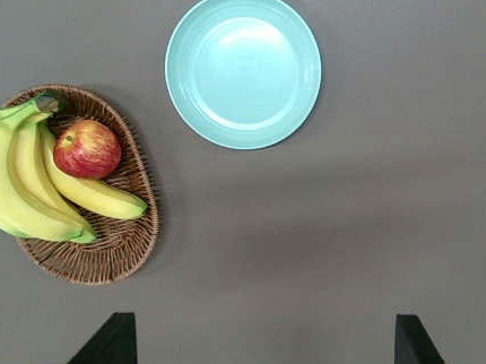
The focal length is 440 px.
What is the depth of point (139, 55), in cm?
57.1
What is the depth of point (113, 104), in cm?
58.5
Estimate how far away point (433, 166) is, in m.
0.59
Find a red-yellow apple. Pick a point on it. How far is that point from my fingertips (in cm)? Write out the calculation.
Where the fingertips would meet: at (267, 323), depth ~ 16.4 cm
Red-yellow apple: at (86, 152), depth ~ 52.3 cm
Ahead = object depth - fingertip depth = 52.3 - 16.4 = 35.9 cm
Right of the fingertips ~ -24.0 cm
Down from the fingertips ~ -6.9 cm
Straight-line distance = sqrt(ahead**2 + right**2 + down**2) = sqrt(35.9**2 + (-24.0)**2 + (-6.9)**2) = 43.7 cm
